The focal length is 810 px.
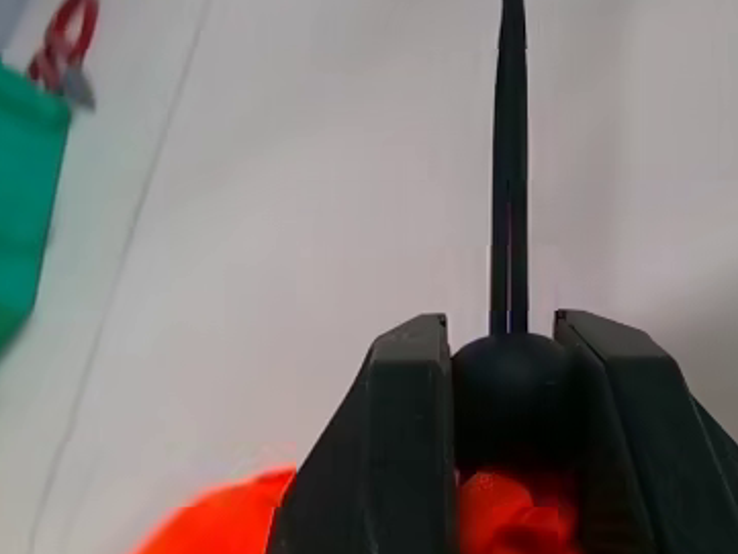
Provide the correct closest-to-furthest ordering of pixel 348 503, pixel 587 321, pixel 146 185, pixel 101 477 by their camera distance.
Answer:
1. pixel 348 503
2. pixel 587 321
3. pixel 101 477
4. pixel 146 185

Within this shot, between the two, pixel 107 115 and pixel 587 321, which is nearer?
pixel 587 321

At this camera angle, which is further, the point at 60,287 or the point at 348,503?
the point at 60,287

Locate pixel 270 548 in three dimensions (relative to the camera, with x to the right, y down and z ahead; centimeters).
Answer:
(-0.8, 2.2, 6.5)

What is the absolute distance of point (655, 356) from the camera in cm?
7.9

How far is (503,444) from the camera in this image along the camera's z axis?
8.4 centimetres

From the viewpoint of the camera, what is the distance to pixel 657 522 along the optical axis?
62mm

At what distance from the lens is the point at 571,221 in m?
0.125

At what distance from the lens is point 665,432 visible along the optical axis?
6.9cm

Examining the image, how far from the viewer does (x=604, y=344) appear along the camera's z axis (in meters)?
0.084

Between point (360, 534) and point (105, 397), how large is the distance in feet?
0.680

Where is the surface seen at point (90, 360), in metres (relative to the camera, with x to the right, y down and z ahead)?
(-0.092, 0.028, 0.275)

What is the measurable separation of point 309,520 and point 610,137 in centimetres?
8.6

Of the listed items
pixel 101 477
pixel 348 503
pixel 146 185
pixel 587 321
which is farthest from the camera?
pixel 146 185

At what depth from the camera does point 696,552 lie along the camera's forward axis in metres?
0.059

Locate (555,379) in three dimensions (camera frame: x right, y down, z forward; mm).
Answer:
(20, 11, 84)

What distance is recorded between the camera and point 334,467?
0.232ft

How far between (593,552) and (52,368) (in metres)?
0.262

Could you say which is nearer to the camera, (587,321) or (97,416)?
(587,321)

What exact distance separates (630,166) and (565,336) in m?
0.039

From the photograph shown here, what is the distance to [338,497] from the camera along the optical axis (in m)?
0.068

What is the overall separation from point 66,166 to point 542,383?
35.8cm
